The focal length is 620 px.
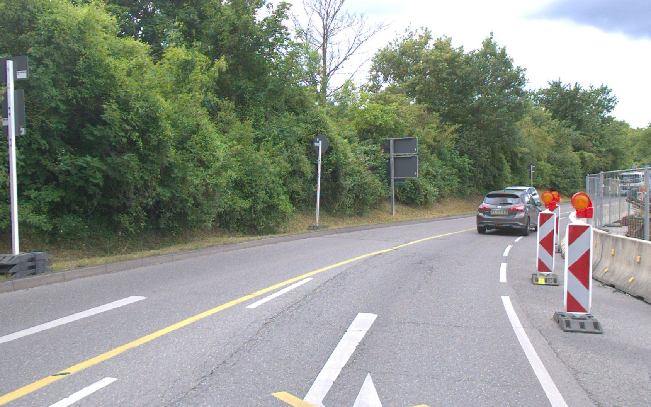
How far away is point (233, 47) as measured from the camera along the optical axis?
2144 cm

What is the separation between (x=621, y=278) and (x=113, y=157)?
9.94 metres

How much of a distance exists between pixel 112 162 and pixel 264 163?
6.50m

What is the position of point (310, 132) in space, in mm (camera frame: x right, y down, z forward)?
(-542, -2512, 23123)

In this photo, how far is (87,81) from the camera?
1154cm

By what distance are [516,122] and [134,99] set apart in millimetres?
41462

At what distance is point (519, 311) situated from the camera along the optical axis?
8312 millimetres

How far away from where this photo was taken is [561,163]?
5948 cm

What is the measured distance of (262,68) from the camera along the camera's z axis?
22.3 metres

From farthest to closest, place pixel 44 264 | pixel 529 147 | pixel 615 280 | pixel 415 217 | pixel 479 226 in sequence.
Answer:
pixel 529 147, pixel 415 217, pixel 479 226, pixel 615 280, pixel 44 264

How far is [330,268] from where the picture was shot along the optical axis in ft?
39.2

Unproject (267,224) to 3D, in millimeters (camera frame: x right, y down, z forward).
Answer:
(-1761, 614, 18906)

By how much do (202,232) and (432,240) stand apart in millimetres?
6905

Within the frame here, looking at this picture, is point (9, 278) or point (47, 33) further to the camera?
point (47, 33)

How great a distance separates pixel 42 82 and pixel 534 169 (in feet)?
138

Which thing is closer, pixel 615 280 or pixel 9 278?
pixel 9 278

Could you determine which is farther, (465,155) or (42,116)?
(465,155)

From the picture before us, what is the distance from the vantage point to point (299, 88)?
22197 millimetres

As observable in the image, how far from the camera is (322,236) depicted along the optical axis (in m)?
18.9

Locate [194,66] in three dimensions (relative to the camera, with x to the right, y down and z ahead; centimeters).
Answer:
(-321, -319, 1520)

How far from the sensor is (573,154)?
207 feet

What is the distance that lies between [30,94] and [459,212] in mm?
25163

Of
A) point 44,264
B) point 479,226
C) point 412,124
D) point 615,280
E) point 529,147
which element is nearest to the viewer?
point 44,264
